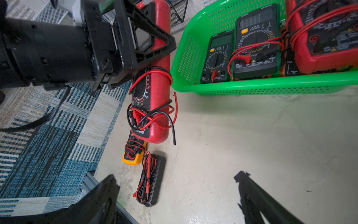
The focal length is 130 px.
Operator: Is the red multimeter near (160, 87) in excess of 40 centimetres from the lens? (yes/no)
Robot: no
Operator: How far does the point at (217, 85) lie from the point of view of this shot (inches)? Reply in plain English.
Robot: The estimated depth of the point at (217, 85) from the camera is 10.0 inches.
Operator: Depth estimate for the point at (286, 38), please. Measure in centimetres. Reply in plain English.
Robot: The point at (286, 38) appears at a camera distance of 24.7 centimetres.
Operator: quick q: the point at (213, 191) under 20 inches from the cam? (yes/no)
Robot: yes
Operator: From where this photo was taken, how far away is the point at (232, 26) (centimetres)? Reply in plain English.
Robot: Seen from the camera, the point at (232, 26) lies at a depth of 37.6 centimetres.
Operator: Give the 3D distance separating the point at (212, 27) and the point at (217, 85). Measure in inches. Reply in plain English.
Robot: Measured in 3D, the distance from the point at (212, 27) to the point at (217, 85) is 9.8 inches.
